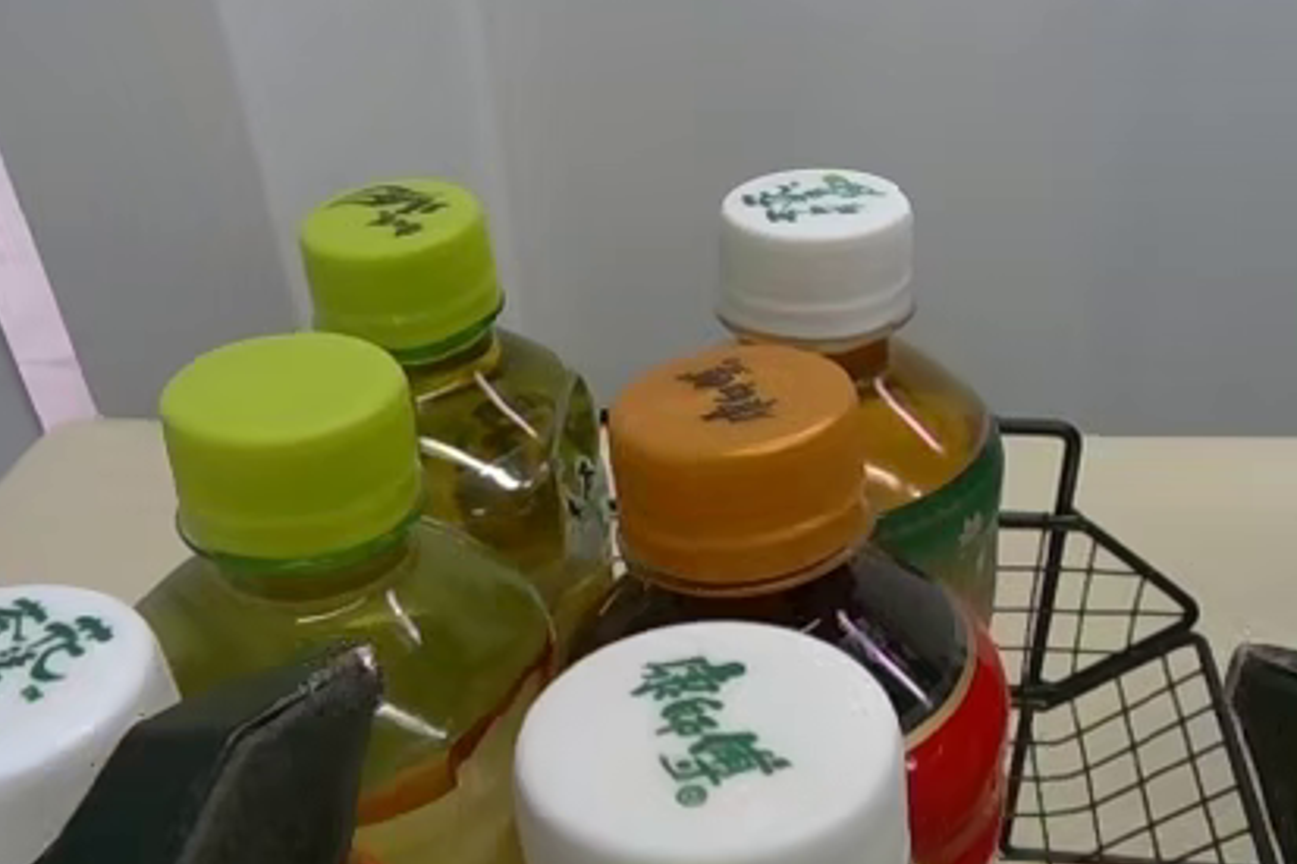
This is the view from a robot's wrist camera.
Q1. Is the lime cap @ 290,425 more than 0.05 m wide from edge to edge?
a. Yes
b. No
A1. b.

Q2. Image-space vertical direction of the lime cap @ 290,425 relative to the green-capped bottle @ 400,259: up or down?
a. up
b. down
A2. b.

